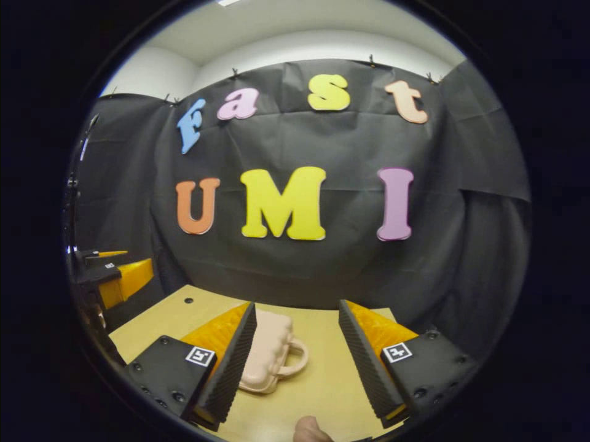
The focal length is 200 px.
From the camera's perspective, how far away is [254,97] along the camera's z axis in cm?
77.8

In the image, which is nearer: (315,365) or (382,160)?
(315,365)

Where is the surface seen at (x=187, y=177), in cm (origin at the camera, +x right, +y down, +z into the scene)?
(-55.5, -27.3, 92.5)

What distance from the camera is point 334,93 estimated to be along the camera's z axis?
0.713 m

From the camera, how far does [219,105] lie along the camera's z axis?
835 mm

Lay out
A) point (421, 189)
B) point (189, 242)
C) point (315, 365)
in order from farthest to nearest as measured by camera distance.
point (189, 242) → point (421, 189) → point (315, 365)

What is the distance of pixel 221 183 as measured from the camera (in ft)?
2.829

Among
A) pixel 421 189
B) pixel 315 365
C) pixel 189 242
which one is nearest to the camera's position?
pixel 315 365

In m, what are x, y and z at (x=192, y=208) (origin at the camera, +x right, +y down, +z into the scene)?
(-0.514, -0.083, 0.919)

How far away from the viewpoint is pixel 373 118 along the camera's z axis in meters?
0.695

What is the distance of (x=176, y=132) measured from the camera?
3.066 feet

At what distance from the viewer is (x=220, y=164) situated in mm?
867

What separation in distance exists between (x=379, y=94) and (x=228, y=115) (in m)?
0.699

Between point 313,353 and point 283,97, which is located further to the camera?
point 283,97

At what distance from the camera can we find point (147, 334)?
0.505 m

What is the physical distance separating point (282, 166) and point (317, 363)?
825 mm

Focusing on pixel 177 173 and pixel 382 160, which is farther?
pixel 177 173

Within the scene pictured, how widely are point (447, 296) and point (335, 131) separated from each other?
3.377 ft

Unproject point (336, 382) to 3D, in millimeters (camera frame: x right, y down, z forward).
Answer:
(123, 529, 393)

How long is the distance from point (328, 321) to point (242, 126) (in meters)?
1.037

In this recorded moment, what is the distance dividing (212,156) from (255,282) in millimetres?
704

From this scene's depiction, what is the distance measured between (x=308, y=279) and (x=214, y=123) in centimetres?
95.9

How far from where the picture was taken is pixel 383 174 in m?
0.700
